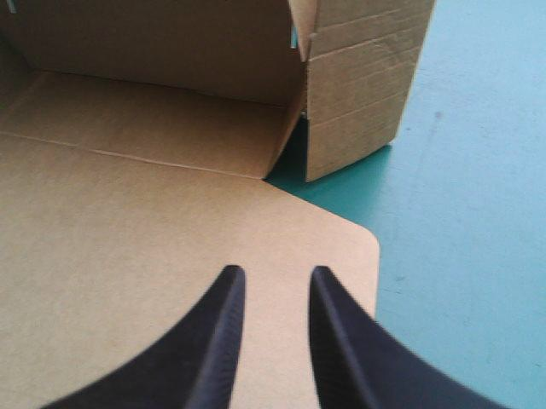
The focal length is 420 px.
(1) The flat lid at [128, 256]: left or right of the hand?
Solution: Going by the photo, left.
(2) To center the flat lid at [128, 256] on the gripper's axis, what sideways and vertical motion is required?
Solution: Move the gripper 10.0 cm left and 7.6 cm down.
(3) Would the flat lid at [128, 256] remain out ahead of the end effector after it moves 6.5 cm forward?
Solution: yes
